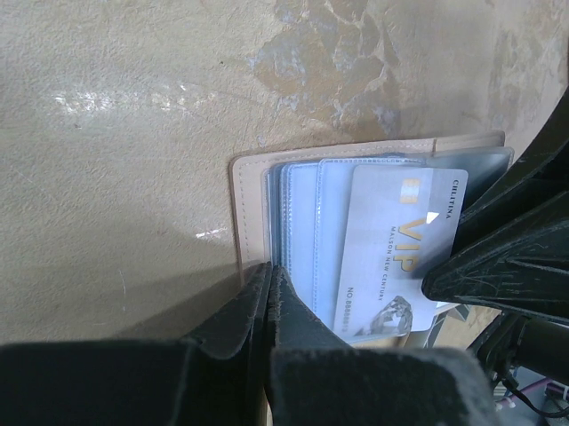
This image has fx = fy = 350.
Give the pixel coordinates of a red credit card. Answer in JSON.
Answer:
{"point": null}
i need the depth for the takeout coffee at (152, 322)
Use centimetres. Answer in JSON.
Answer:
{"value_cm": null}
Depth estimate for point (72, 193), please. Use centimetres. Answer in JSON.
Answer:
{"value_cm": 10.1}
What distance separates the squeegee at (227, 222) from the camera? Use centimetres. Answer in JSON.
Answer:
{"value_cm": null}
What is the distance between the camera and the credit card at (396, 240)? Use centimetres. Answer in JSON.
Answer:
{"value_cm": 15.3}
